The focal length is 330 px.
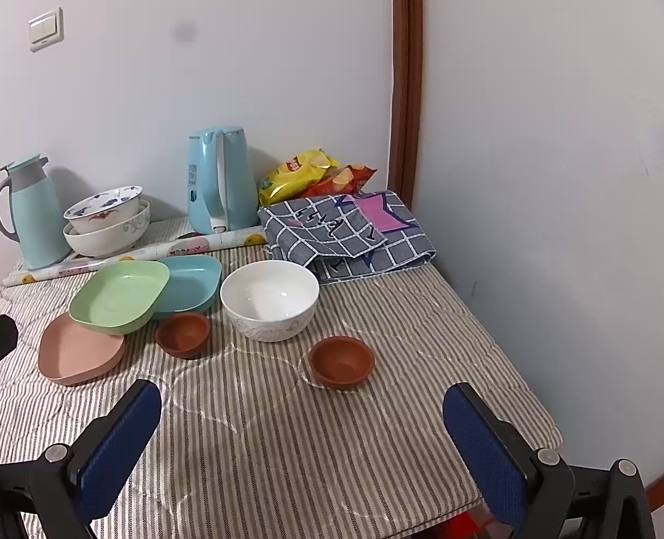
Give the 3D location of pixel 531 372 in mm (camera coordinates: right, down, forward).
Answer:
(356, 174, 491)

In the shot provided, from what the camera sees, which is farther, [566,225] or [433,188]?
[433,188]

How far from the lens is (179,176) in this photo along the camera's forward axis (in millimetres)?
677

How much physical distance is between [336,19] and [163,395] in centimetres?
79.0

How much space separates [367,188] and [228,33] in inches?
20.38

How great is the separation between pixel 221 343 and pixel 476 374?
0.331 metres

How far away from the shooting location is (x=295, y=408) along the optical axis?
33.1cm

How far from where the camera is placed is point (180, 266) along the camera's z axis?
0.514 metres

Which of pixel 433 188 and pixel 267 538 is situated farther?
pixel 433 188

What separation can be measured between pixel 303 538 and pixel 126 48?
2.812 feet

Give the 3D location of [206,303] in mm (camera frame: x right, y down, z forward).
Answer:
(-170, 45, 426)

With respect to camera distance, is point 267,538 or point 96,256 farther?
point 96,256

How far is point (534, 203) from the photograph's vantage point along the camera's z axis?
1.488 ft

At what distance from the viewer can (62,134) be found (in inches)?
20.32

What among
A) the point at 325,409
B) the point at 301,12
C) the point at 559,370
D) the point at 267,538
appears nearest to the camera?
the point at 267,538

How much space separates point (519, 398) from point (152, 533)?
0.432 m

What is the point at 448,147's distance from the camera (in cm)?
64.7

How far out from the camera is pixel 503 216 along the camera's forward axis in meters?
0.531

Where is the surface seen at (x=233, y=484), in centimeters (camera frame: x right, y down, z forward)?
(-8.9, 20.2, 25.3)

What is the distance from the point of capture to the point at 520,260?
1.658ft

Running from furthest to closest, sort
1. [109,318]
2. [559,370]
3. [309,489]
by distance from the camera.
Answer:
1. [559,370]
2. [109,318]
3. [309,489]

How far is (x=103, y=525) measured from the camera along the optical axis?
184 millimetres

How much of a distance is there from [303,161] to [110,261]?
1.450ft
